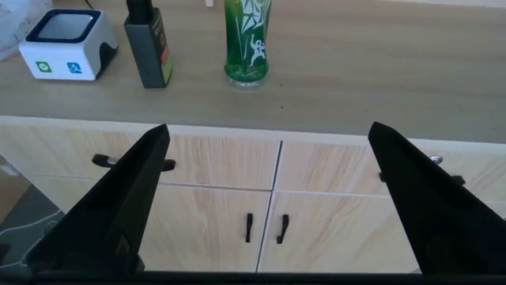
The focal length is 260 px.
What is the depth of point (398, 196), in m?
0.099
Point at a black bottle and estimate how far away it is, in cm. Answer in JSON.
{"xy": [143, 24], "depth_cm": 32.6}
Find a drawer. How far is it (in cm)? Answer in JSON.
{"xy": [48, 150], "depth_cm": 40.2}
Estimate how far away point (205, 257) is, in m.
0.812
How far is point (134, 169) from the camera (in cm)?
9.1
